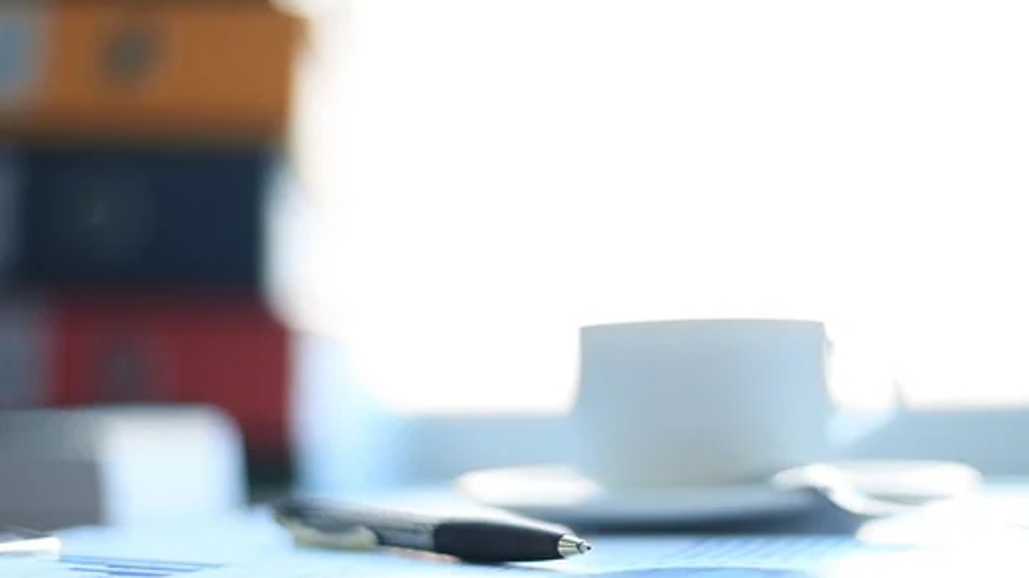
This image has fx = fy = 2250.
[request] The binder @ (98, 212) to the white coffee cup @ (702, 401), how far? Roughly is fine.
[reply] 100 centimeters
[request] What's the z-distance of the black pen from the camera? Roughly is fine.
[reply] 63 centimeters
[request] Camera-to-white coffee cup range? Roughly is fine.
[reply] 73 centimeters
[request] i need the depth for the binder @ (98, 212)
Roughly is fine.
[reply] 167 centimeters
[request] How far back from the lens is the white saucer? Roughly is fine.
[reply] 68 centimeters
